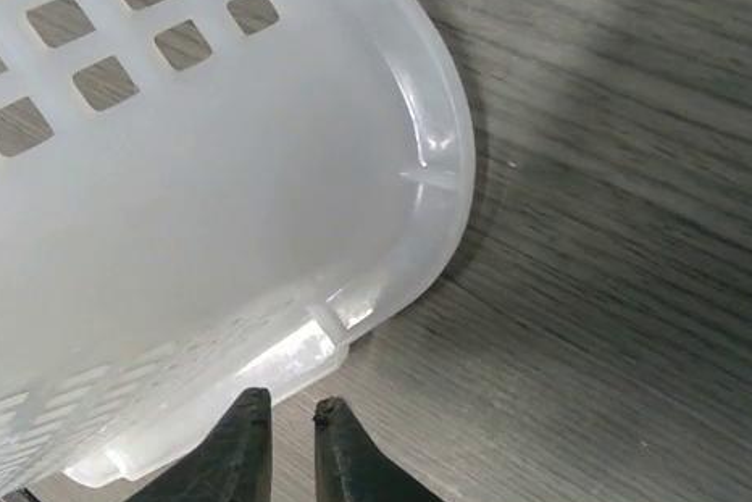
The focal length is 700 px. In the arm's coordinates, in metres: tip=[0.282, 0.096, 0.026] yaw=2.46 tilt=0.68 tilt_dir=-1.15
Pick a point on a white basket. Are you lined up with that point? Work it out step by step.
White basket: at (54, 170)
Spot straight below the gripper: (342, 361)
Offset right in the picture ≈ -0.010 m
Offset up in the picture ≈ 0.063 m
Picture right, in the arm's axes = (cos(yaw), sin(yaw)) = (cos(2.46), sin(2.46)) = (-0.777, 0.630)
Picture up, in the arm's axes = (-sin(yaw), cos(yaw)) = (-0.630, -0.777)
Move = offset right × picture right + offset up × picture up = -0.010 × (-0.777, 0.630) + 0.063 × (-0.630, -0.777) = (-0.032, -0.055) m
New position = tip + move = (0.282, 0.096) + (-0.032, -0.055) = (0.250, 0.041) m
Length of the move = √((-0.032)² + (-0.055)²) = 0.064 m
Lined up (within 0.02 m)? 0.064 ≥ 0.02, so no
